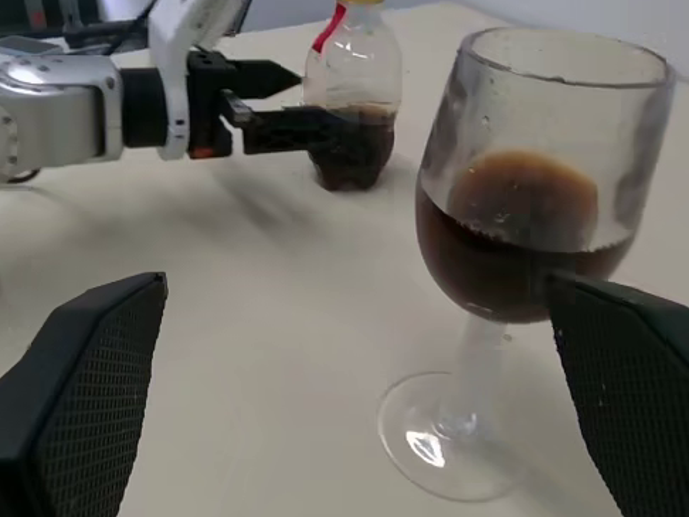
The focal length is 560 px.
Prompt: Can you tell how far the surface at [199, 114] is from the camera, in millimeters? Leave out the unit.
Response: 327

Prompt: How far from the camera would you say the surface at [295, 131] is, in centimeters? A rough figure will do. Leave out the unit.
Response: 36

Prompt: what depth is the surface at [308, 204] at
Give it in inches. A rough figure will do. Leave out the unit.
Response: 16

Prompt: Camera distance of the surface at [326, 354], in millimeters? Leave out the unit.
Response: 297

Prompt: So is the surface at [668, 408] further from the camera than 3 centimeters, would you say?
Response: Yes

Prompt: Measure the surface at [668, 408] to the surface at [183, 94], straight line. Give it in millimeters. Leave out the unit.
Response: 297

